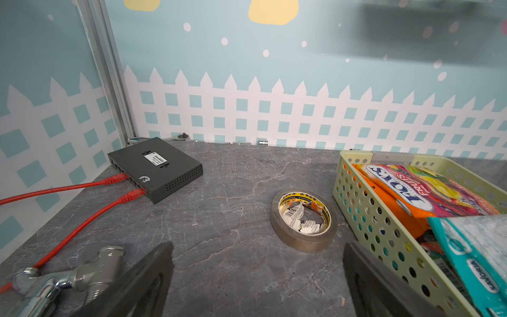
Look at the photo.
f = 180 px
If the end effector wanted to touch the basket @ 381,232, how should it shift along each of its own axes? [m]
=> 0.152 m to the right, then 0.090 m down, then 0.089 m forward
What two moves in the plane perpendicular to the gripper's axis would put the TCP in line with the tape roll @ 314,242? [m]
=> 0.076 m to the right, then 0.113 m down
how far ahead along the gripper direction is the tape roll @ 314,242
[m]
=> 0.095 m
